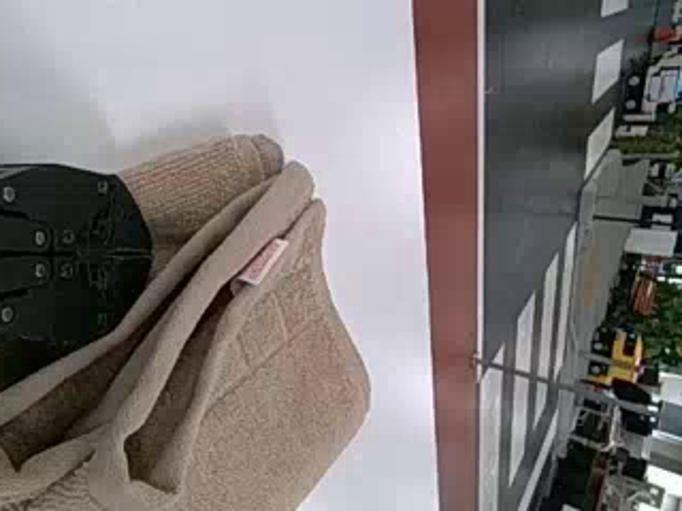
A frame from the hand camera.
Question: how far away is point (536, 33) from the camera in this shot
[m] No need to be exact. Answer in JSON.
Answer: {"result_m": 3.6}

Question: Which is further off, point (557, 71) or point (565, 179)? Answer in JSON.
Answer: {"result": "point (565, 179)"}

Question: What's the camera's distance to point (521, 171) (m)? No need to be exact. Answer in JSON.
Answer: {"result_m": 3.8}

